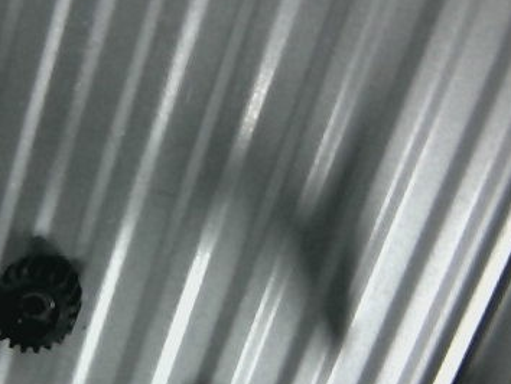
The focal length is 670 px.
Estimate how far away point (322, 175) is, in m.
0.162
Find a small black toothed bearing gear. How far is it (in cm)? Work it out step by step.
Pixel: (35, 299)
Opposite edges: (13, 345), (58, 256)
Span in the image = √((58 − 13)² + (345 − 256)²) = 100 px
Real span ≈ 2.3 cm
Depth = focal length × real span ÷ span in the image = 670 × 2.3 ÷ 100 = 15.4 cm
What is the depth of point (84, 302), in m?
0.170
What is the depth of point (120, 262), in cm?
16.7
